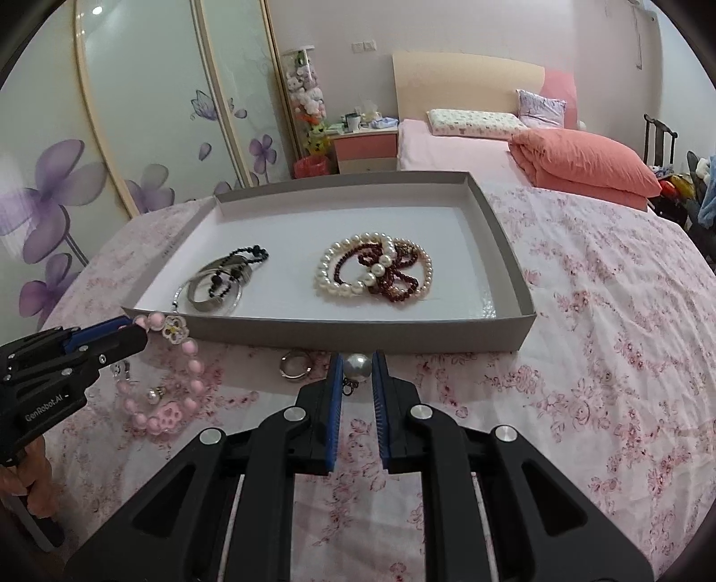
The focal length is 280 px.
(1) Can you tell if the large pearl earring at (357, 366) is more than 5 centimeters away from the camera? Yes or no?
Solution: yes
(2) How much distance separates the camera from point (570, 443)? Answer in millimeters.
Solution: 101
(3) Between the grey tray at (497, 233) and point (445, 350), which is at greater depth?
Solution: grey tray at (497, 233)
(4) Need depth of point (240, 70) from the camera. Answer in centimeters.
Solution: 119.7
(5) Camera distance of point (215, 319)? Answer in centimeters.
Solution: 16.1
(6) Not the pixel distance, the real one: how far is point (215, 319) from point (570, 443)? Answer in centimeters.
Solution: 22.8
